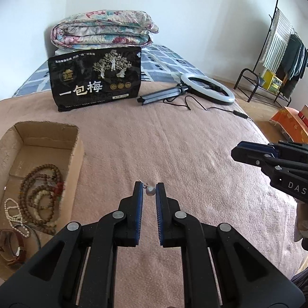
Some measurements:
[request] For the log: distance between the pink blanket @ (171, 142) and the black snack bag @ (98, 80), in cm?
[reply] ~23.6 cm.
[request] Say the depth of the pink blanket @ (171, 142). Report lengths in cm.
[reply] ~31.6 cm.
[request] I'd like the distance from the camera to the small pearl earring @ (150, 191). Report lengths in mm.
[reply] ~119 mm.
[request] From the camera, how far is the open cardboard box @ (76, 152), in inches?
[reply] ~7.7 in.
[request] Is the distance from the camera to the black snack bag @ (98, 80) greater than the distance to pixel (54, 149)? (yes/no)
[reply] Yes.
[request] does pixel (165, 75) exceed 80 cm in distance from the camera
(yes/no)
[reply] No.
